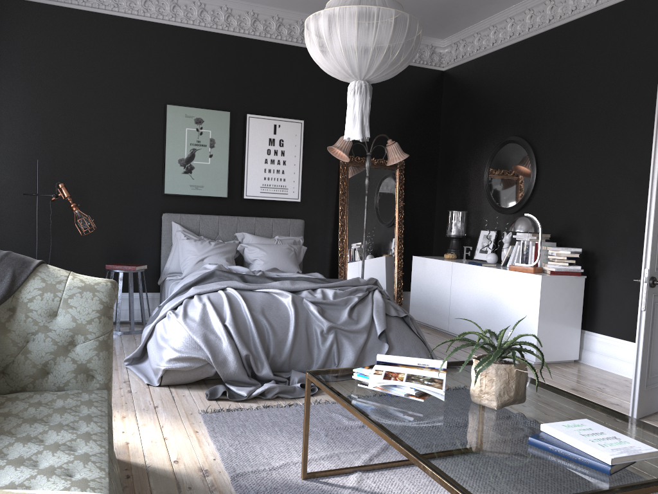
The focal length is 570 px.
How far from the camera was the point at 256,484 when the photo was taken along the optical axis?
2.80 m

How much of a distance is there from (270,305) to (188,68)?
363 cm

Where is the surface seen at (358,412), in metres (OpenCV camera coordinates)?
(0.12, 0.62, 2.28)

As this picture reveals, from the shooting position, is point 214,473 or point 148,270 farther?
point 148,270

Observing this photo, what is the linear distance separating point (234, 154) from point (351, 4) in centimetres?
392

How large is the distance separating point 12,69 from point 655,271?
6490 millimetres

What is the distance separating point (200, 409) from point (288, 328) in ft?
3.44

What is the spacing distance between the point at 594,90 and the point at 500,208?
68.0 inches

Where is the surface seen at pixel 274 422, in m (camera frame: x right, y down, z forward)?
(-0.35, 1.05, 3.66)

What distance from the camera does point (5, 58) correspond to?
6.15 meters

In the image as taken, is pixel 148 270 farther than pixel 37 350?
Yes

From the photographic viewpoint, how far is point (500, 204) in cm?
695

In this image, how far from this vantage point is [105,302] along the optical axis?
2.92 m

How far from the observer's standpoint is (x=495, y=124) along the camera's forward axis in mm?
7114

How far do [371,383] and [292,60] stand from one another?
5826 millimetres

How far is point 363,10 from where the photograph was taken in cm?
338

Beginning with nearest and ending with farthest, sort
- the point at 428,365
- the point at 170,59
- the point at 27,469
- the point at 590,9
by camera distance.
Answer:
the point at 27,469
the point at 428,365
the point at 590,9
the point at 170,59

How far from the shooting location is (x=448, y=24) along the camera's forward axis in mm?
7395

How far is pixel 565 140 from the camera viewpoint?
6054 mm

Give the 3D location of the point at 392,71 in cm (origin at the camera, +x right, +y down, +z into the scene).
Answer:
(42, -122, 370)

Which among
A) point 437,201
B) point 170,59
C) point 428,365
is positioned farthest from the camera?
point 437,201

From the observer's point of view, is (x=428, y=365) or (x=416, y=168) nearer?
(x=428, y=365)

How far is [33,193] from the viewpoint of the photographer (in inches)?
250
